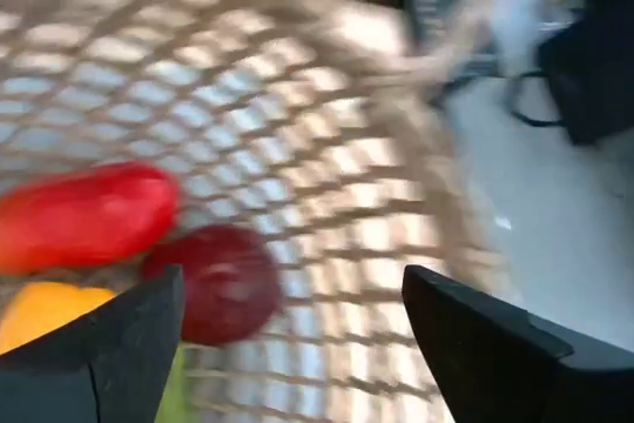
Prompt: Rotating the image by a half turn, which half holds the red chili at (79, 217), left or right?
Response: right

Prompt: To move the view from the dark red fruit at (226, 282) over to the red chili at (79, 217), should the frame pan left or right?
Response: left

